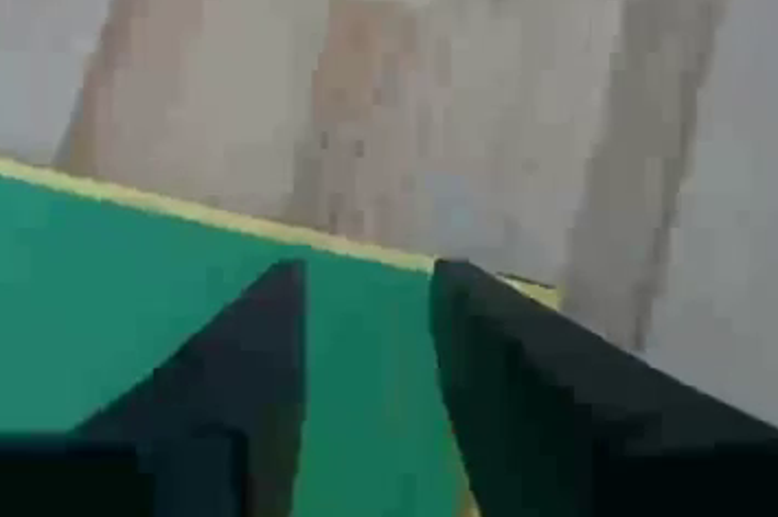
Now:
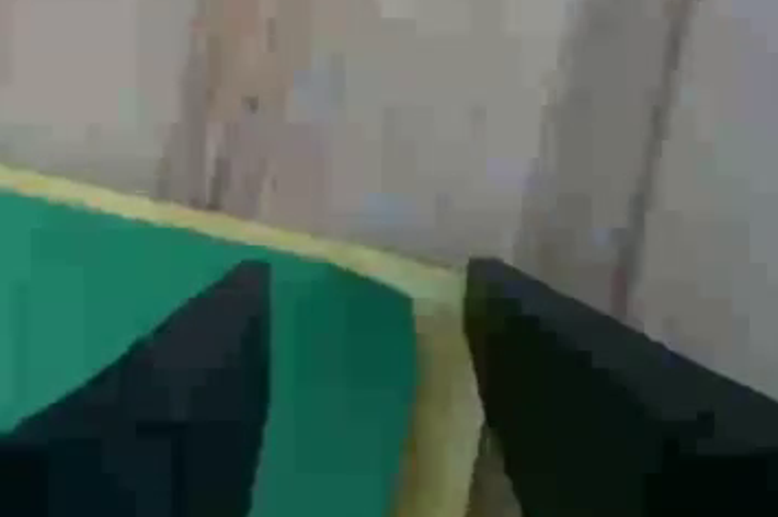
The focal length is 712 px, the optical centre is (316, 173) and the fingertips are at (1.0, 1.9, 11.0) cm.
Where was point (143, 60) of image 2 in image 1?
[275, 115]
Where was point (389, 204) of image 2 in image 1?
[465, 229]
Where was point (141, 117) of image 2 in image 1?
[272, 158]
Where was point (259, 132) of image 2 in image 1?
[365, 173]
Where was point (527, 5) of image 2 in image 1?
[570, 74]
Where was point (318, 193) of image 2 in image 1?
[410, 220]
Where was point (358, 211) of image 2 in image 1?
[443, 234]
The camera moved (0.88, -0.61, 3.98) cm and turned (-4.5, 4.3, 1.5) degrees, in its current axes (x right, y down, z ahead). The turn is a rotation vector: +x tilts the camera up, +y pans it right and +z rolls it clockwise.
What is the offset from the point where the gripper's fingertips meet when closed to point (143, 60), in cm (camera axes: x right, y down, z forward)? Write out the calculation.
In image 1: (275, 115)
Lens distortion: small
Without the rotation = (275, 115) rotated by (4.5, -4.3, -1.5) degrees = (218, 59)
Disparity in x = 218 - 143 = 75 px
Pixels from centre = 218 - 316 = -98 px
Depth = (focal length * move right - pixels from centre * move ahead) / disparity = (712 * 0.88 - (-98) * 3.98) / 75 = (626.56 - (-390.04)) / 75 = 1016.6 / 75 = 13.6 cm
Right of the camera = (x - centre x) * depth / focal length = (143 - 316) * 13.6 / 712 = -3.3 cm
Down from the camera = (y - centre y) * depth / focal length = (60 - 173) * 13.6 / 712 = -2.2 cm
From the fingertips = (right, down, depth) - fingertips = (-3.3, -2.2, 13.6) - (1.0, 1.9, 11.0) = (-4.3, -4.1, 2.6) cm
Between the fingers? no
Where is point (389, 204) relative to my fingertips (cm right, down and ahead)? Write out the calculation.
In image 1: (465, 229)
Lens distortion: small
Without the rotation = (465, 229) rotated by (4.5, -4.3, -1.5) degrees = (410, 169)
Disparity in y = 169 - 204 = -35 px
Pixels from centre = 169 - 173 = -4 px
Depth = (focal length * move down - pixels from centre * move ahead) / disparity = (712 * (-0.61) - (-4) * 3.98) / (-35) = (-434.32 - (-15.92)) / (-35) = -418.4 / (-35) = 12.0 cm
Right of the camera = (x - centre x) * depth / focal length = (389 - 316) * 12.0 / 712 = 1.2 cm
Down from the camera = (y - centre y) * depth / focal length = (204 - 173) * 12.0 / 712 = 0.5 cm
From the fingertips = (right, down, depth) - fingertips = (1.2, 0.5, 12.0) - (1.0, 1.9, 11.0) = (0.2, -1.4, 1.0) cm
Between the fingers? maybe
